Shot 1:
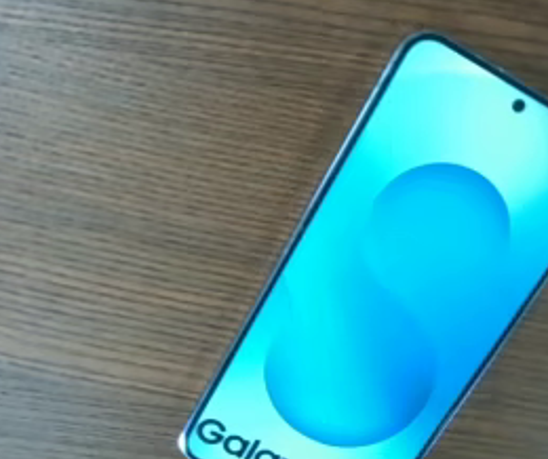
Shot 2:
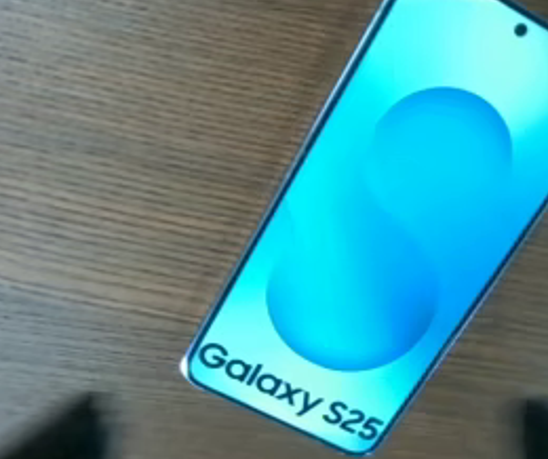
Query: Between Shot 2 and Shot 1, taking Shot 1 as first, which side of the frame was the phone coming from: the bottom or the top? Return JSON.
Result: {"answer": "the bottom"}
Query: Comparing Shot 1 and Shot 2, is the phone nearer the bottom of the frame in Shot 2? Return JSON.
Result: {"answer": "no"}
